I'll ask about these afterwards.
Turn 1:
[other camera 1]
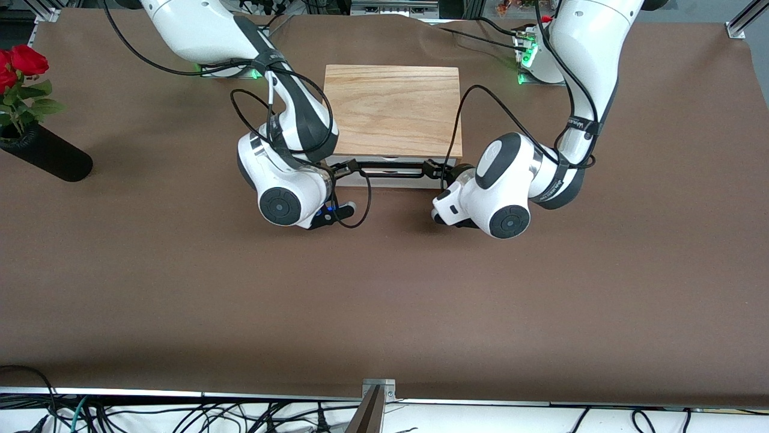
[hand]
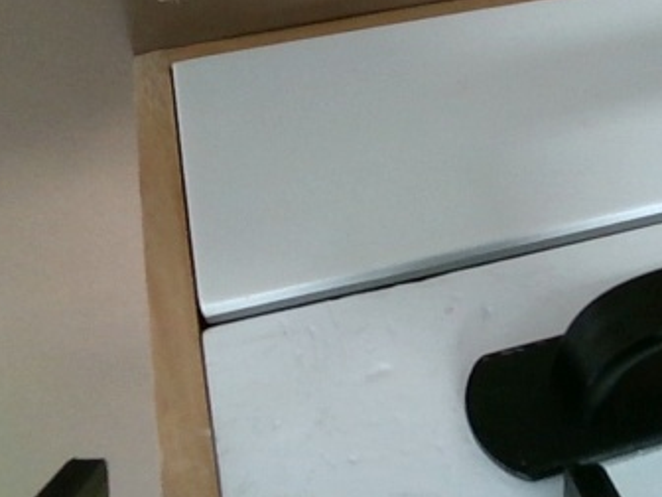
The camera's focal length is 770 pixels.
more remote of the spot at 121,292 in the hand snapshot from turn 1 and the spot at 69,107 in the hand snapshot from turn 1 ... the spot at 121,292 in the hand snapshot from turn 1
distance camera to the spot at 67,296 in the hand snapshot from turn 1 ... 340 mm
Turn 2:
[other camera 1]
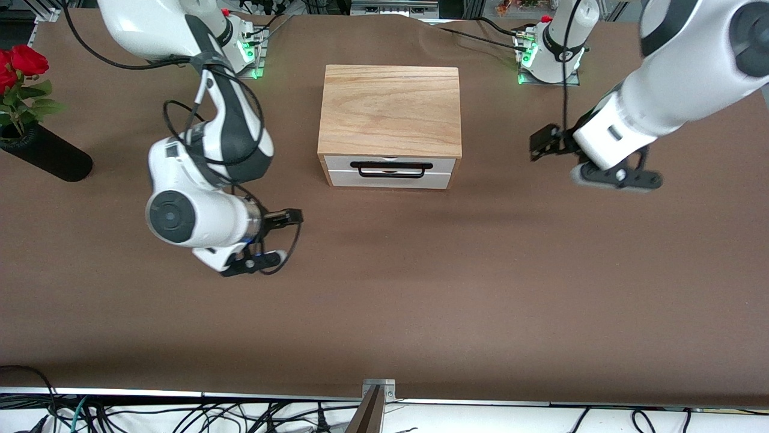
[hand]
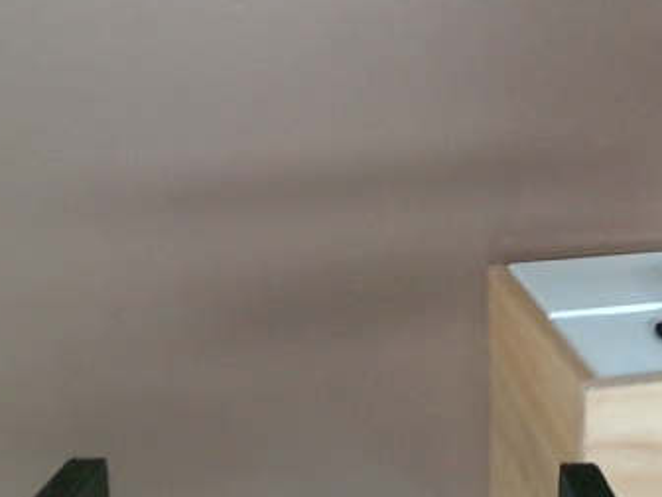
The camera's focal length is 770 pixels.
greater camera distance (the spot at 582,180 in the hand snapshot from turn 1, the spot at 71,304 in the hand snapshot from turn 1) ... the spot at 71,304 in the hand snapshot from turn 1
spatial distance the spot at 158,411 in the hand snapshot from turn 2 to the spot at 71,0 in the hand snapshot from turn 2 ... 309 mm
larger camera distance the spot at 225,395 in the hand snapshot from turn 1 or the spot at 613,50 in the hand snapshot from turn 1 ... the spot at 613,50 in the hand snapshot from turn 1
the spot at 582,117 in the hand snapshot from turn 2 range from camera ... 558 mm
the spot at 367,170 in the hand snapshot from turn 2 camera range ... 561 mm
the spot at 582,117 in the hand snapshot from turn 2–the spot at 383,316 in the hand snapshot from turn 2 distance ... 215 mm
